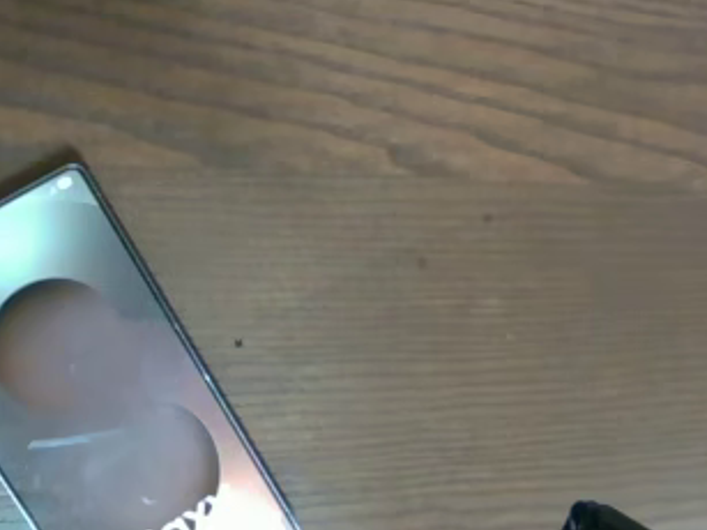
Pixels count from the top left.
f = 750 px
how far away is pixel 187,256 from the camera in this shot
A rough figure will do.
=> Around 277 mm.
Please tell me the depth of pixel 63,425 as seen from the camera. A rough figure will do.
=> Approximately 247 mm.
pixel 399,464 further than 600 mm from cam
=> no
Tell me how far it is between pixel 164,475 and pixel 123,236. A rough figure will do.
=> 87 mm
